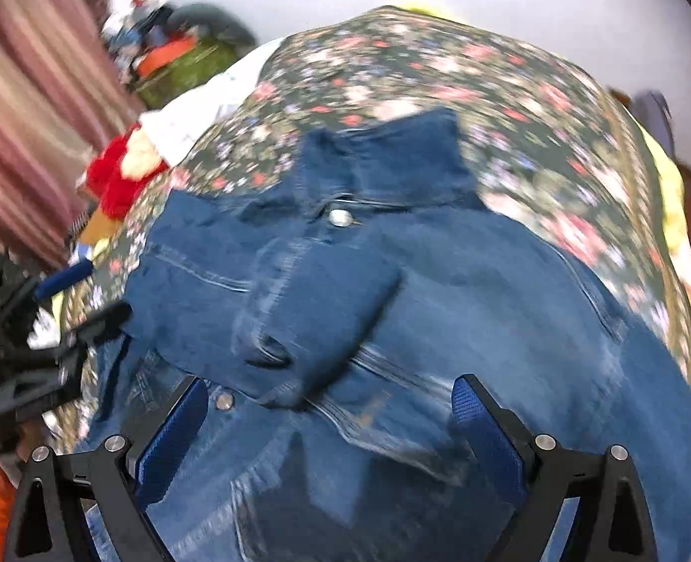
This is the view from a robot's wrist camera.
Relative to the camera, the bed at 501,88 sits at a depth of 30cm.
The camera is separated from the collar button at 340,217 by 30cm.
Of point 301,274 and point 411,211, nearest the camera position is point 301,274.
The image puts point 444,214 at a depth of 23cm.
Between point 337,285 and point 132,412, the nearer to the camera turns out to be point 337,285.
